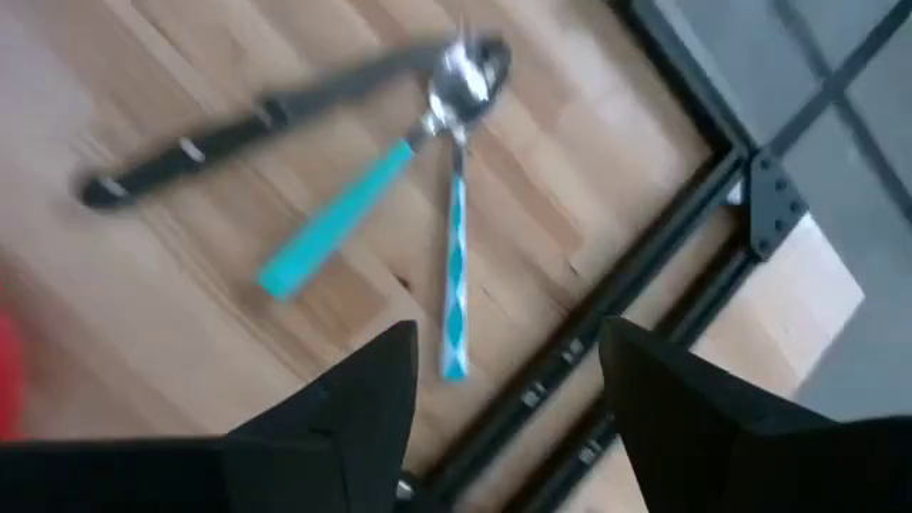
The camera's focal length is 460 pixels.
In the pointing direction, the distance still to close between the jaws and the teal-and-white striped handle located at (453, 355) is 5 in.
Measured at the fingertips, my distance to the plain teal handle located at (305, 251) is 7 in.
The black-handled knife located at (111, 190) lies ahead of the gripper tips, along the gripper axis, by 5 in.
